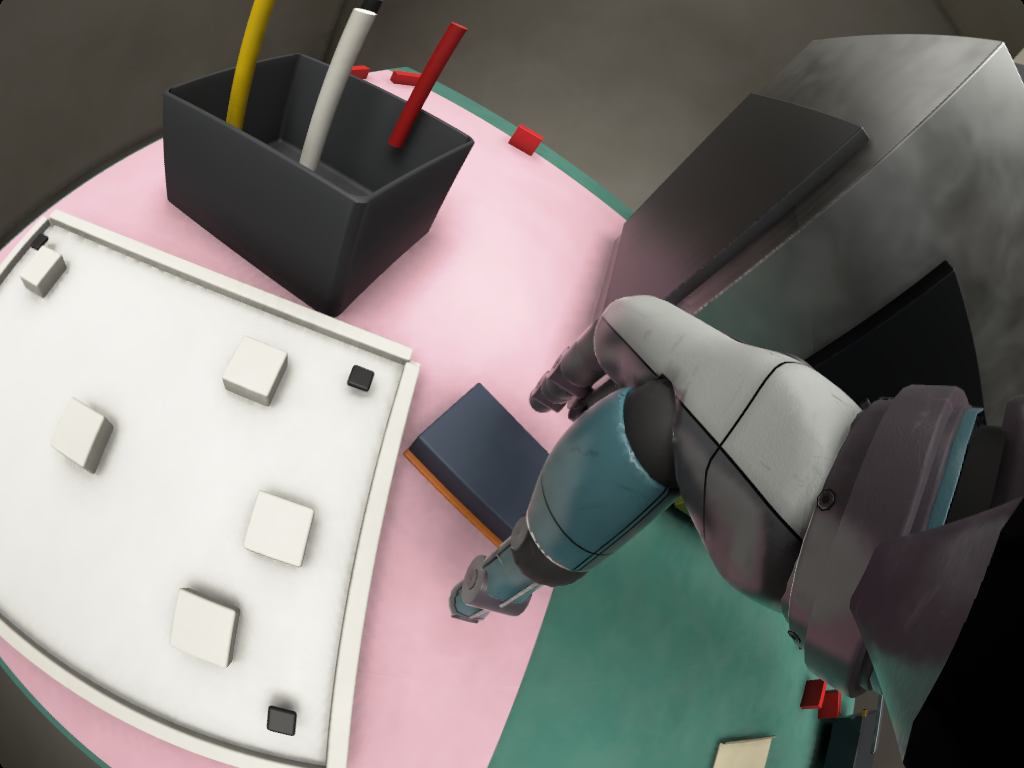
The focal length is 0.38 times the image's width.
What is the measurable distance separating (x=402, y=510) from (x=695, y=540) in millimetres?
318

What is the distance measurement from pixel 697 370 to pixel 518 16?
2.226 meters

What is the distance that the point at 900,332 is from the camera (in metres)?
0.166

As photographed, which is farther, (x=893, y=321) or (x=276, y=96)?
(x=276, y=96)

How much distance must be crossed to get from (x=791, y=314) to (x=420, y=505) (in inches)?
11.29

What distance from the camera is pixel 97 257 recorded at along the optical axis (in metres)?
0.169

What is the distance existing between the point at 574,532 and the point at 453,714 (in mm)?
197

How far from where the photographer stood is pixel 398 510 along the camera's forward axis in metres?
0.238

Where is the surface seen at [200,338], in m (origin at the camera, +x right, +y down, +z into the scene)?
(-0.217, -0.032, 0.205)

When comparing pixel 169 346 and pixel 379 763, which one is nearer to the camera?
pixel 379 763

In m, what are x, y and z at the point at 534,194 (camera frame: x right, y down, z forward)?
(0.034, -0.290, 0.540)

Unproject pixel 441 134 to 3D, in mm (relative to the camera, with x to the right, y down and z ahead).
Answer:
(-65, -229, 298)

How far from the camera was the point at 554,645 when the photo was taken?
243 millimetres

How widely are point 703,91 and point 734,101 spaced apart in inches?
6.46

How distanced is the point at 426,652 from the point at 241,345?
0.751 ft

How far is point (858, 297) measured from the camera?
0.179m

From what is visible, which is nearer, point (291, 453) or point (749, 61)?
point (291, 453)

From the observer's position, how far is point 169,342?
19.0 cm

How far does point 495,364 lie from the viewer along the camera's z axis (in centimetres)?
34.0

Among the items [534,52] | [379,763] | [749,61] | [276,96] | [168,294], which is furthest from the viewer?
[534,52]

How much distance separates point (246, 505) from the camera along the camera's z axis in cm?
18.1

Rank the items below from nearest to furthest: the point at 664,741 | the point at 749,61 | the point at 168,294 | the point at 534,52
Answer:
the point at 168,294
the point at 664,741
the point at 749,61
the point at 534,52

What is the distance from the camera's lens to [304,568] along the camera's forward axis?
18.2 centimetres
